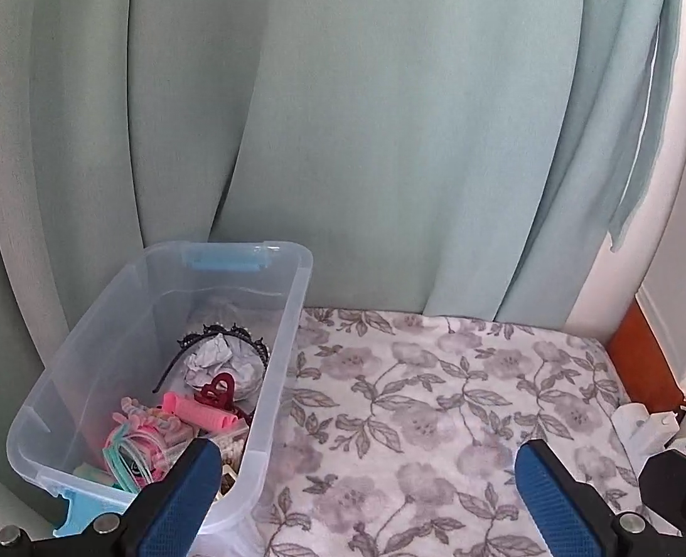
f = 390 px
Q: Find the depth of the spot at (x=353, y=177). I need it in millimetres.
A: 418 mm
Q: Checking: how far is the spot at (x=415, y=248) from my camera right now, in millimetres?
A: 490 mm
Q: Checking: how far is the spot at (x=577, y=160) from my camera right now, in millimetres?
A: 368 mm
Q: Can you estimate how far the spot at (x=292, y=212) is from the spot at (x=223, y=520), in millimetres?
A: 347 mm
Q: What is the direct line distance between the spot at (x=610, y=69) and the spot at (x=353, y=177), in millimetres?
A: 320 mm
